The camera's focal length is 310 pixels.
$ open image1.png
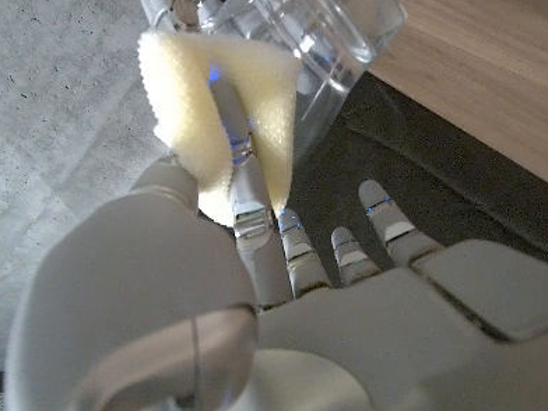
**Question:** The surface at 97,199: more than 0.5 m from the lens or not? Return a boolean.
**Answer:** true

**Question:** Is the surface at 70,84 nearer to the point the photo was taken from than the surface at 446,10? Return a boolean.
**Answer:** false

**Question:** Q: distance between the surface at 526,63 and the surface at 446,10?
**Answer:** approximately 0.090 m

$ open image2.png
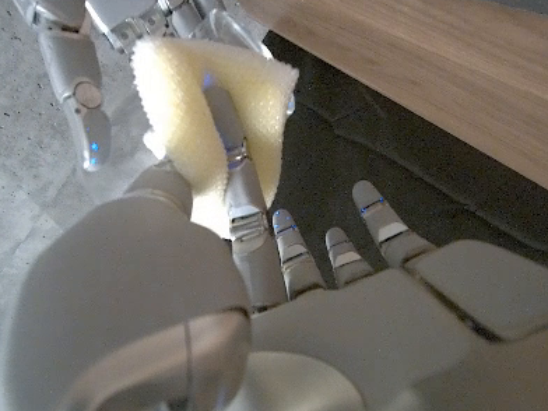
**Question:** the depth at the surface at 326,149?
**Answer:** approximately 0.618 m

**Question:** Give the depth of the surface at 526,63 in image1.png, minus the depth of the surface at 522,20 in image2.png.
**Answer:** 0.043 m

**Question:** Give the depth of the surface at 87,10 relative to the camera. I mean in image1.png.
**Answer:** approximately 0.651 m

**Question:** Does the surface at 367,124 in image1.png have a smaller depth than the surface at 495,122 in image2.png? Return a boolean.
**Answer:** false

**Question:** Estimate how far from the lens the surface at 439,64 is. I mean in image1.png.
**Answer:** approximately 0.409 m

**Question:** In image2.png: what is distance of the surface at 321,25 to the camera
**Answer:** approximately 0.554 m

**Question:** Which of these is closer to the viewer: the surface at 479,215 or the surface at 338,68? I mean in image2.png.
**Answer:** the surface at 479,215

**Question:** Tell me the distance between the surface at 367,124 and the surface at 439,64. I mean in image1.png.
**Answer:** approximately 0.184 m

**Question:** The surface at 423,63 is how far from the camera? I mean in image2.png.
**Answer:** approximately 0.405 m

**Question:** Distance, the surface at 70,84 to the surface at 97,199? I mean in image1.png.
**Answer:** approximately 0.307 m

